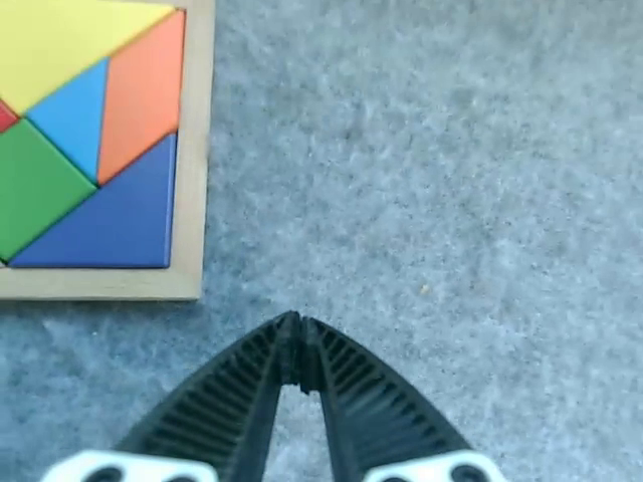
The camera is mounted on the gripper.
Query: Depth ordering question: the surface at (76,395) in front of the surface at (310,154) relative to the camera?
Result: Yes.
Query: Depth ordering question: the surface at (579,71) in front of the tray at (198,150) relative to the camera?
Result: No.
Query: the depth at the surface at (507,375) (centimeters)? Round it. Number only.
Result: 17
Query: For this image, determine the depth of the surface at (111,24). (in centimeters) Round it. Number only.
Result: 17
Query: Please verify whether the lens is less than 30 cm from the surface at (337,249).
Result: Yes.
